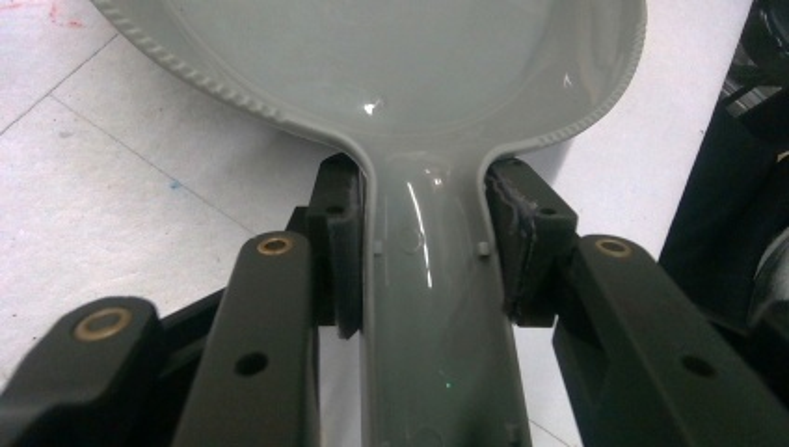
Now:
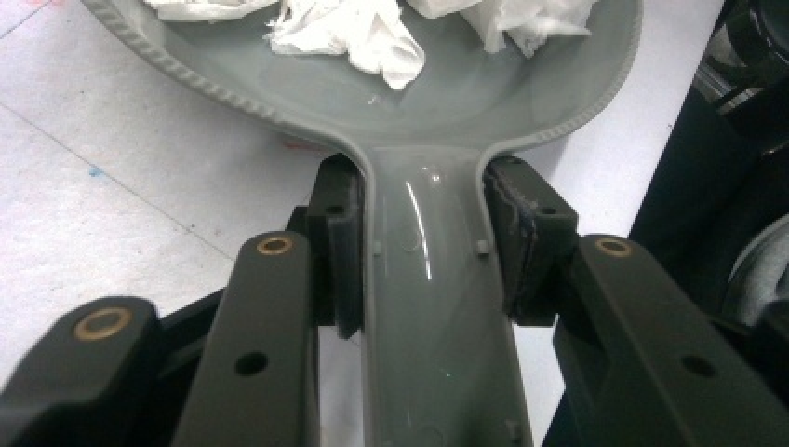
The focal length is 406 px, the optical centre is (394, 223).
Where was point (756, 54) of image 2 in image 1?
[766, 54]
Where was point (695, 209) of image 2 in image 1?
[716, 210]
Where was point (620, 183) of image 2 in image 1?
[657, 187]
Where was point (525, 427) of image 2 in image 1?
on the gripper
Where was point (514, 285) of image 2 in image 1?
on the gripper
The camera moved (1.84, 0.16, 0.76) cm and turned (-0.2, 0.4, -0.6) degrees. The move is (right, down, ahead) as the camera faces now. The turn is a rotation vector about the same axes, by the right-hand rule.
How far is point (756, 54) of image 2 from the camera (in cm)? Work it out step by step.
Match in image 1: (766, 54)
Lens distortion: small
With the camera's turn undone = (766, 54) rotated by (0.2, -0.4, 0.6) degrees = (763, 57)
Disparity in x = 763 − 756 = 7 px, too small to triangulate
Depth by eye ≈ 62.6 cm
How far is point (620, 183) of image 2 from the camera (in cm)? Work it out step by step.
Match in image 1: (657, 187)
Lens distortion: small
With the camera's turn undone = (657, 187) rotated by (0.2, -0.4, 0.6) degrees = (653, 188)
Disparity in x = 653 − 620 = 33 px
Pixels from centre = 653 − 394 = 259 px
Depth = (focal length × move right − pixels from centre × move ahead) / disparity = (406 × 1.84 − 259 × 0.76) / 33 = (747.04 − 196.84) / 33 = 550.2 / 33 = 16.7 cm
